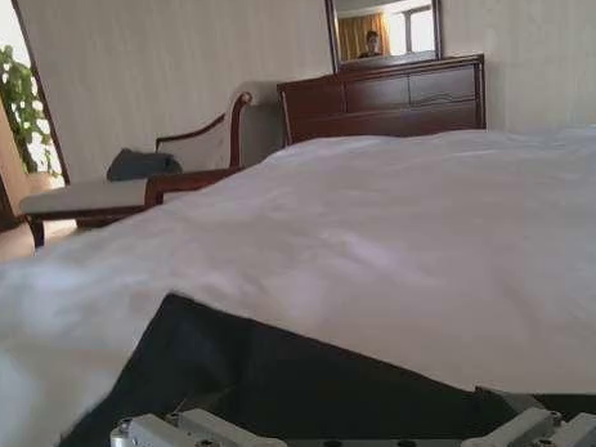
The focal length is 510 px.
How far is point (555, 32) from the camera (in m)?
2.87
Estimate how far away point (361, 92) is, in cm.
281.6
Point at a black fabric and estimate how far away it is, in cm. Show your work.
Position in the image: (130, 164)
Opposite edges: (109, 166), (173, 158)
Size in pixels = √((173 − 109)² + (166 − 158)²) = 64 px
Actual size ≈ 45.0 cm
Depth = focal length × actual size / size in pixels = 510 × 45.0 / 64 = 358.6 cm
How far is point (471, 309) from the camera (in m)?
0.33
